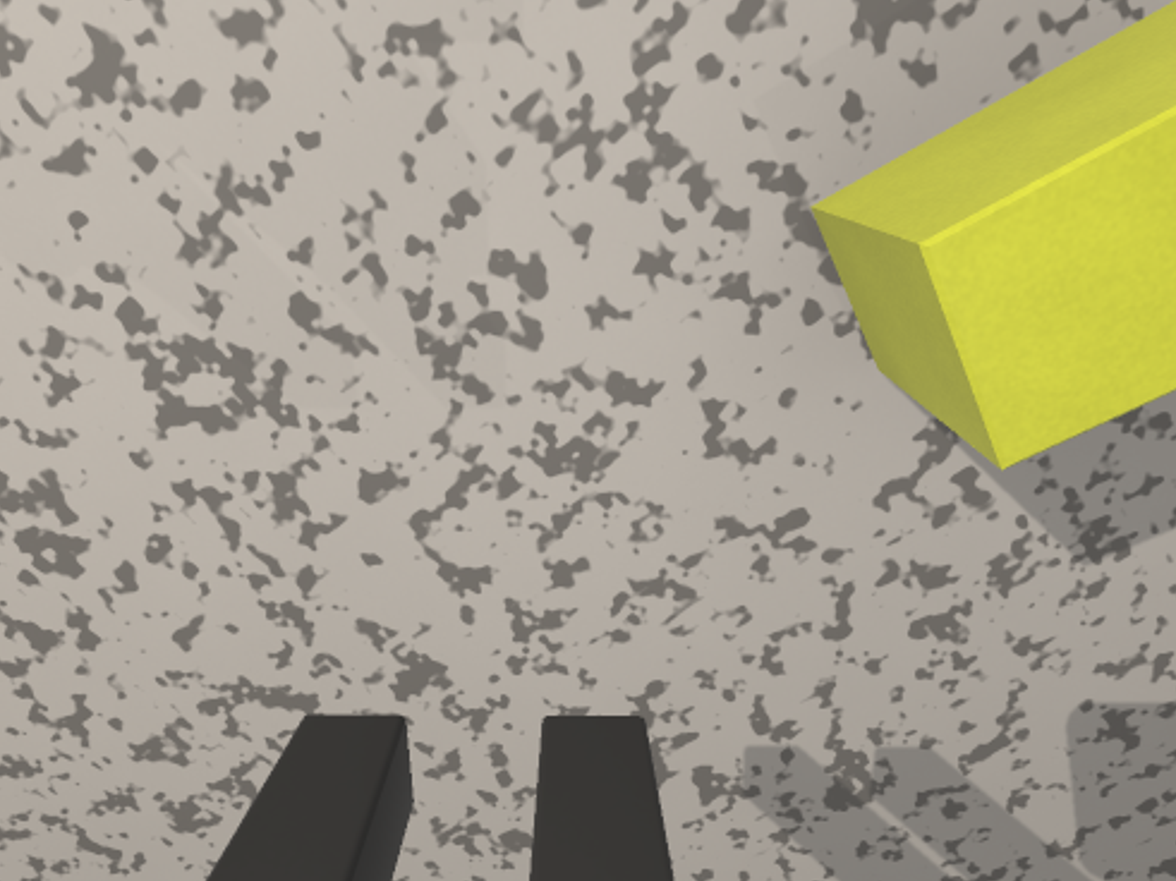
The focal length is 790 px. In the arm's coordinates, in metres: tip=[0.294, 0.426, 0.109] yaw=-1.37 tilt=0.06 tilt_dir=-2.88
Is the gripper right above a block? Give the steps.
Block: pixel (1064, 238)
Spot straight below the gripper: (522, 481)
Offset right in the picture ~ 0.056 m
Offset up in the picture ~ 0.044 m
Picture right, in the arm's axes = (cos(yaw), sin(yaw)) = (cos(-1.37), sin(-1.37)) = (0.199, -0.980)
Picture up, in the arm's axes = (-sin(yaw), cos(yaw)) = (0.980, 0.199)
Move = offset right * picture right + offset up * picture up = 0.056 * (0.199, -0.980) + 0.044 * (0.980, 0.199) = (0.054, -0.046) m
Goal = tip + move = (0.294, 0.426) + (0.054, -0.046) = (0.348, 0.380) m
Length of the move = sqrt(0.054**2 + (-0.046)**2) = 0.071 m
Lined up (within 0.02 m)? 0.071 >= 0.02, so no
